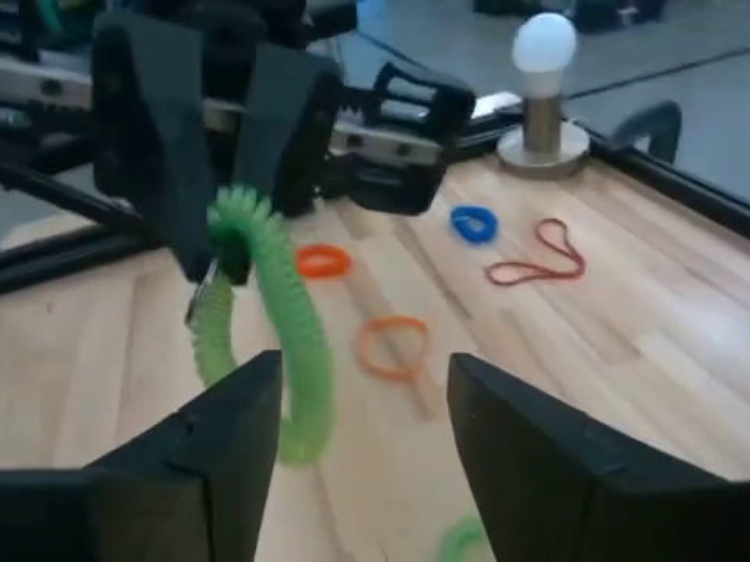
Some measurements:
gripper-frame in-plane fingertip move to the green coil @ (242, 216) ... 2.9 cm to the left / 3.0 cm up
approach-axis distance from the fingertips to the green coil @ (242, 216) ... 1.5 cm
